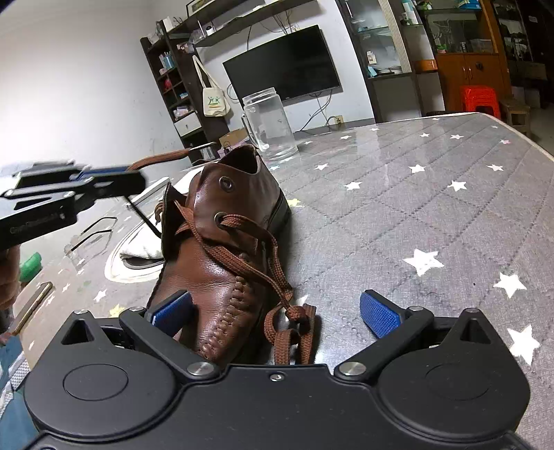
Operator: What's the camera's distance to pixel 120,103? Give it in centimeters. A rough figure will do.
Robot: 188
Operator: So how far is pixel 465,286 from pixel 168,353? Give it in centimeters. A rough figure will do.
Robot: 17
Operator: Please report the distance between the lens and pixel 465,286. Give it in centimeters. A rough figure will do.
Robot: 13
